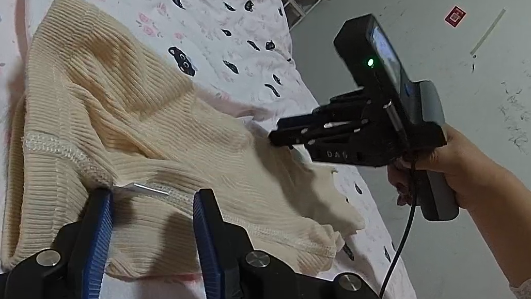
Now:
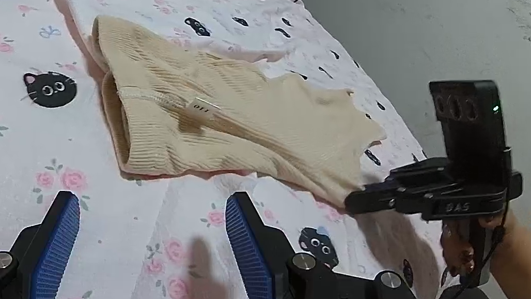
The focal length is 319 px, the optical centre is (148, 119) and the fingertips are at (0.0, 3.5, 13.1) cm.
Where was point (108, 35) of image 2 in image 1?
[52, 30]
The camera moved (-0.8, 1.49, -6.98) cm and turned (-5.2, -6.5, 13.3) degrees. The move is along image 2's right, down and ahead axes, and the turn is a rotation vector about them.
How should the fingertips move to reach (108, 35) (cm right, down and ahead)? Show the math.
Match in image 1: (52, 30)
Lens distortion: small
Without the rotation = (52, 30) rotated by (5.2, 6.5, -13.3) degrees = (67, 22)
Disparity in x = 67 - 108 = -41 px
Pixels from centre = 67 - 148 = -81 px
Depth = (focal length × move right - pixels from centre × move ahead) / disparity = (319 × (-0.8) - (-81) × (-6.98)) / (-41) = (-255.2 - 565.38) / (-41) = -820.58 / (-41) = 20.0 cm
Right of the camera ≈ -2.6 cm
Down from the camera ≈ -5.4 cm
Offset = (right, down, depth) - fingertips = (-2.6, -5.4, 20.0) - (0.0, 3.5, 13.1) = (-2.6, -8.9, 6.9) cm
If I closed now, would that point be between the fingertips? no
